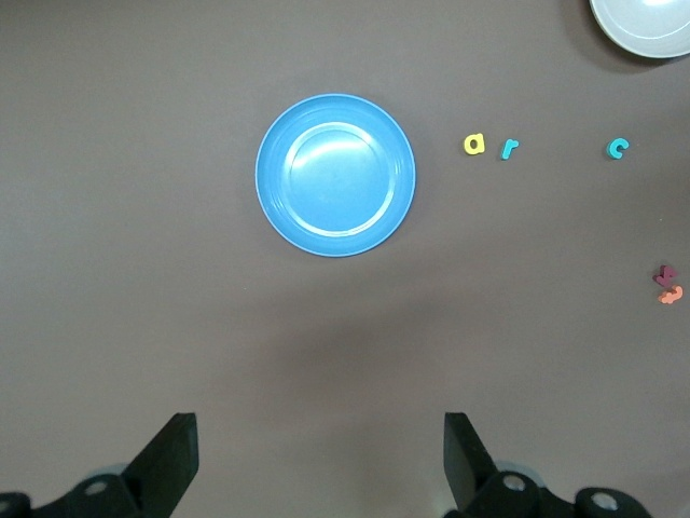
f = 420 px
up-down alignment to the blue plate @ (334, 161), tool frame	0.16 meters up
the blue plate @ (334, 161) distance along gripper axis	0.38 meters
